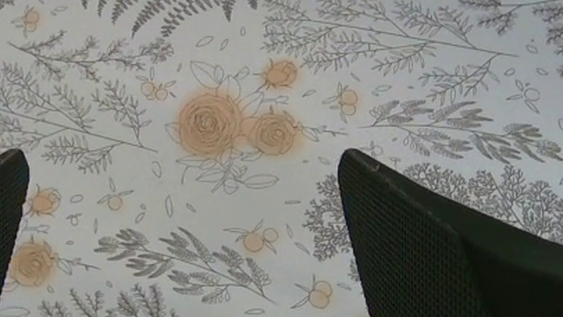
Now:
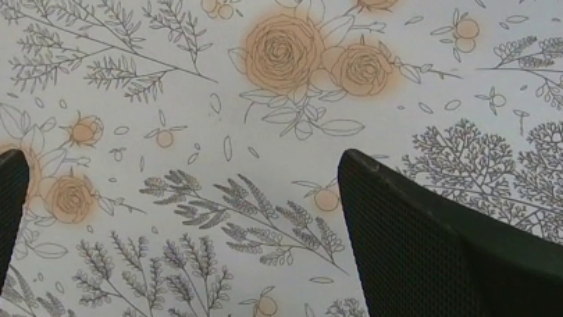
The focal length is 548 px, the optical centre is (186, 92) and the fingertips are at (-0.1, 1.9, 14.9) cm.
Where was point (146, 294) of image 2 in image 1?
out of view
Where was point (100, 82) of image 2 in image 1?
[57, 159]
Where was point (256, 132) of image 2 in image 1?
[192, 191]
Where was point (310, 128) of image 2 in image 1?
[236, 184]
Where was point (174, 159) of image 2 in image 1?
[123, 219]
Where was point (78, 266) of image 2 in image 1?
out of view
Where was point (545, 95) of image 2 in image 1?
[410, 143]
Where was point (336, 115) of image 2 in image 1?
[256, 171]
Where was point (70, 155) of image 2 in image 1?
[30, 224]
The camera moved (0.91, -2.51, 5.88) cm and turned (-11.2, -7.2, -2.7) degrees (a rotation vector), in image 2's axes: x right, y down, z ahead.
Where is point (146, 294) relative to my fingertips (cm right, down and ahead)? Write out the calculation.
Same point in image 1: out of view, so can't triangulate
Depth by eye ≈ 28.7 cm
Right of the camera = (x - centre x) · depth / focal length = (146 - 186) · 28.7 / 548 = -2.1 cm
Down from the camera = (y - centre y) · depth / focal length = (294 - 92) · 28.7 / 548 = 10.6 cm
Offset = (right, down, depth) - fingertips = (-2.1, 10.6, 28.7) - (-0.1, 1.9, 14.9) = (-2.0, 8.7, 13.8) cm
Would the fingertips close on that exact spot? no
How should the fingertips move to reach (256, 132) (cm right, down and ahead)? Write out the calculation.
Same point in image 1: (192, 191)
Lens distortion: small
Corrected for the turn = (192, 191) rotated by (11.2, 7.2, 2.7) degrees = (259, 85)
Disparity in y = 85 - 132 = -47 px
Pixels from centre = 85 - 92 = -7 px
Depth = (focal length · move down - pixels from centre · move ahead) / disparity = (548 · (-2.51) - (-7) · 5.88) / (-47) = (-1375.48 - (-41.16)) / (-47) = -1334.32 / (-47) = 28.4 cm
Right of the camera = (x - centre x) · depth / focal length = (256 - 186) · 28.4 / 548 = 3.6 cm
Down from the camera = (y - centre y) · depth / focal length = (132 - 92) · 28.4 / 548 = 2.1 cm
Offset = (right, down, depth) - fingertips = (3.6, 2.1, 28.4) - (-0.1, 1.9, 14.9) = (3.7, 0.2, 13.5) cm
Would the fingertips close on that exact spot? no
